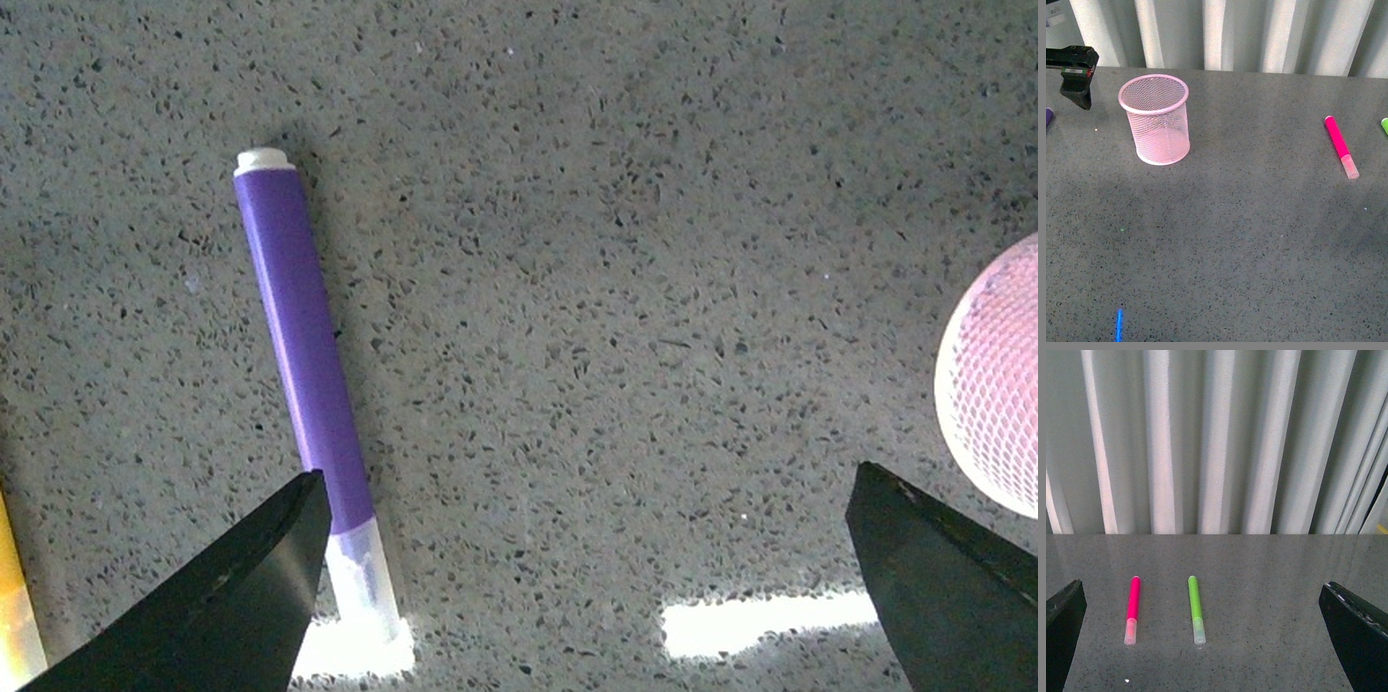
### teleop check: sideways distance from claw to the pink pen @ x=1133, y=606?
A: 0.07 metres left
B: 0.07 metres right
A

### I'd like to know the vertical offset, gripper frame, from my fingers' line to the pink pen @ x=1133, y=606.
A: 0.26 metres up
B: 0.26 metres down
B

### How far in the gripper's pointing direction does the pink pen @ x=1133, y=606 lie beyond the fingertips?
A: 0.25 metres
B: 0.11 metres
A

